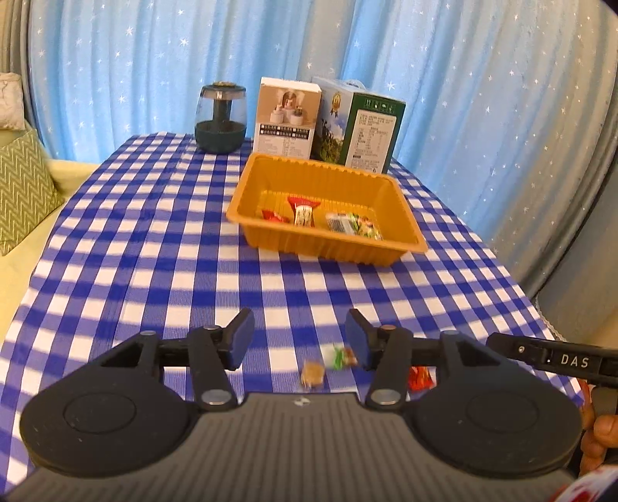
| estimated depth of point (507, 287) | 17 inches |
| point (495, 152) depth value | 32 inches |
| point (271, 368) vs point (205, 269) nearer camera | point (271, 368) |
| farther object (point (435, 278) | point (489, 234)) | point (489, 234) |
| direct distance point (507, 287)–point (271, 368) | 17 inches |
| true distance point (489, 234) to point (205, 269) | 49 inches |
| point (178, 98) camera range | 33 inches |
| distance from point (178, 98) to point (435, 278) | 37 inches |
